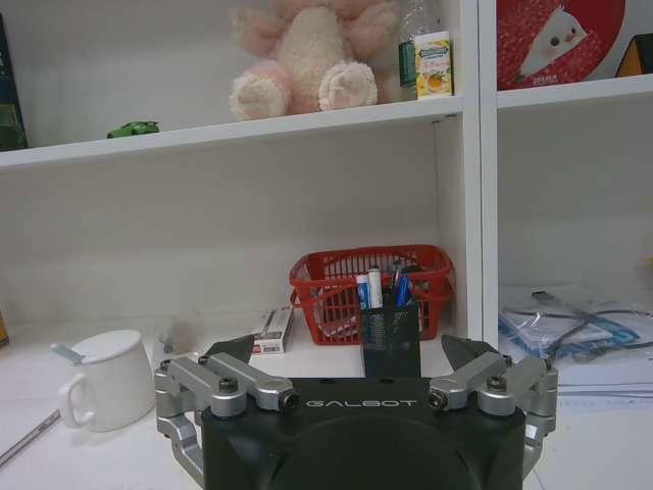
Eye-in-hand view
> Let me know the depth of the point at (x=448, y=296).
Roughly 596 millimetres from the viewpoint.
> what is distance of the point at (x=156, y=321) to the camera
Roughly 819 millimetres.
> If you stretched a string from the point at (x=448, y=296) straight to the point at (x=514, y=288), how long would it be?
~204 millimetres
